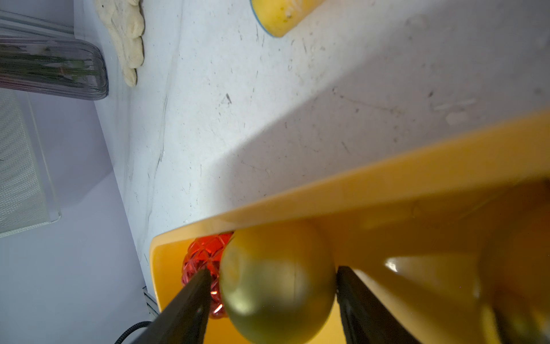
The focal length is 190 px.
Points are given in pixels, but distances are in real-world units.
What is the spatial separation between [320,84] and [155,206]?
1.132 feet

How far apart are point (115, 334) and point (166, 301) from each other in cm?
60.1

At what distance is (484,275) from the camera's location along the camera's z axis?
73 mm

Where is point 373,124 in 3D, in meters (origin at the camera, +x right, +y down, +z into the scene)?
(0.046, -0.018, 0.087)

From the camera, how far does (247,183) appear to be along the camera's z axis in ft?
0.50

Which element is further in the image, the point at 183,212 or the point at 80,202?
the point at 80,202

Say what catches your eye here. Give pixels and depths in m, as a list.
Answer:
- matte gold ornament [277, 283]: 0.077 m

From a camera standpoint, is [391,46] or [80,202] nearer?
[391,46]

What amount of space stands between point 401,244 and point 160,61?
271 mm

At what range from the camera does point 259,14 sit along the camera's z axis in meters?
0.09

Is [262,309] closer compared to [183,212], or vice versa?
[262,309]

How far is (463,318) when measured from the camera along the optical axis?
3.14 inches

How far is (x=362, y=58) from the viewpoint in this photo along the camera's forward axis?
0.09 m

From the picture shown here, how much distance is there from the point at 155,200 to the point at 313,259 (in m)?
0.33

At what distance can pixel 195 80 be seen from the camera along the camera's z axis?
0.17 metres

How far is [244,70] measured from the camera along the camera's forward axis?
0.435 ft

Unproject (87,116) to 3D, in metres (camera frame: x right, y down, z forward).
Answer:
(-0.524, -0.137, 0.546)

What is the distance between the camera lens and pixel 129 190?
17.81 inches
